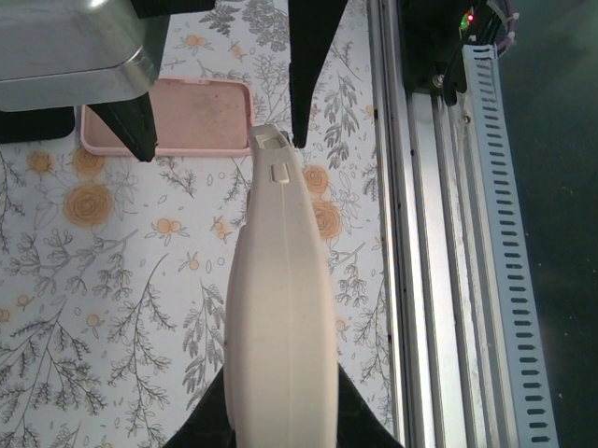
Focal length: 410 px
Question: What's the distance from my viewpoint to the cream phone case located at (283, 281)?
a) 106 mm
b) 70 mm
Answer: b)

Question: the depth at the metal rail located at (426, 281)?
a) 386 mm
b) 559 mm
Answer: a)

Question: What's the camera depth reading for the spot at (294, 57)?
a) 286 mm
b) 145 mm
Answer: b)

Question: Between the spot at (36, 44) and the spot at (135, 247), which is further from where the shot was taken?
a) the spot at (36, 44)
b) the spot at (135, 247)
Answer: b)

